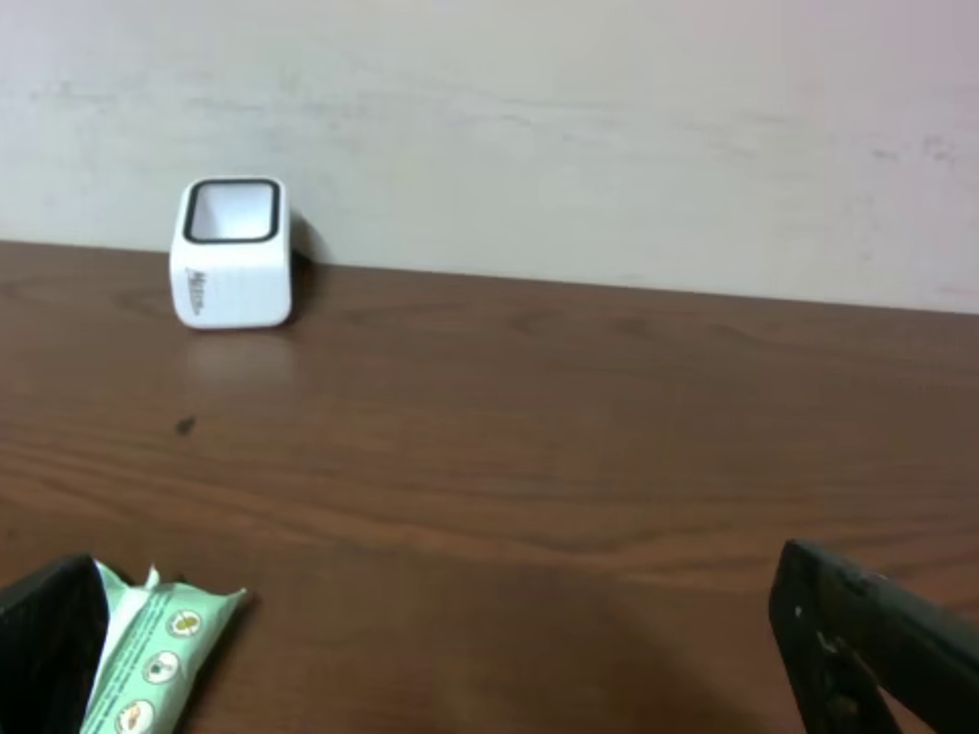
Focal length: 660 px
If the camera rolled a half turn around its lens axis, which side of the image would the green packet at pixel (168, 622) be on, left or right? Right.
Does the green packet at pixel (168, 622) miss out on being the less distant of it and the white barcode scanner from the lens? No.
Which side of the image centre has room free of the green packet at pixel (168, 622), right or left? Right.
In a left-right flipped copy of this image, is the white barcode scanner to the left or right of the gripper? Right.
